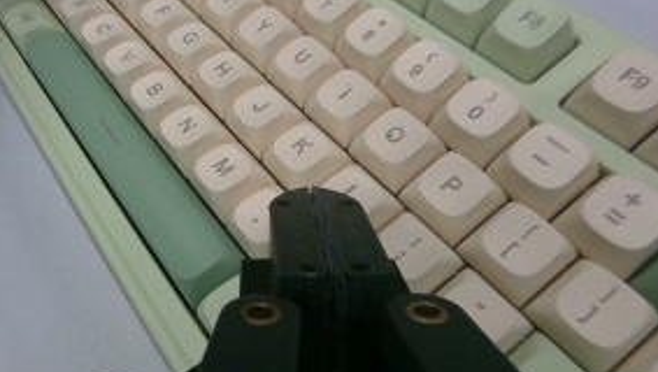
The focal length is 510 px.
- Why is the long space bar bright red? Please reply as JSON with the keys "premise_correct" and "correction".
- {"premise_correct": false, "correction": "The space bar is green, not red."}
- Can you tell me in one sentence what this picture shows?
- A close-up view of a cream and green computer keyboard on a pale surface, with a black gripper reaching in from the bottom edge.
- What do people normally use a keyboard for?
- Typing on a computer
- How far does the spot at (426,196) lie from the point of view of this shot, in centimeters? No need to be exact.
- From where the picture was taken, the spot at (426,196) is about 12 centimeters away.
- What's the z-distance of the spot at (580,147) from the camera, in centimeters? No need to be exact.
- From where the picture was taken, the spot at (580,147) is about 12 centimeters away.
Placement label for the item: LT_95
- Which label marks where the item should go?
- LT_95
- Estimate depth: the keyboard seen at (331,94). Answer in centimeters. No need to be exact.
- The keyboard seen at (331,94) sits 14 centimeters from the camera.
